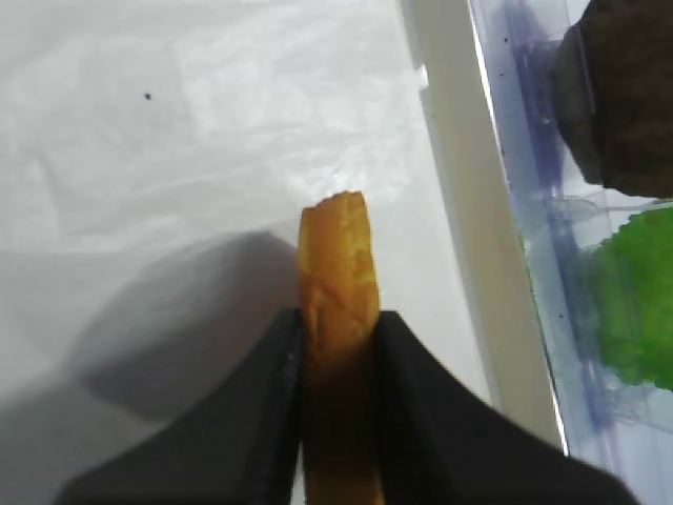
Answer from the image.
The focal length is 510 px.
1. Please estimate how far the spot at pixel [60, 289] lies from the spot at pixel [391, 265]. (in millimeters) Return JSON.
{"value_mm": 118}
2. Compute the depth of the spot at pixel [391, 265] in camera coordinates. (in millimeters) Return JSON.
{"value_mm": 209}
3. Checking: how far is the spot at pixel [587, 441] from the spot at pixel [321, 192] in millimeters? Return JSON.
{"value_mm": 195}
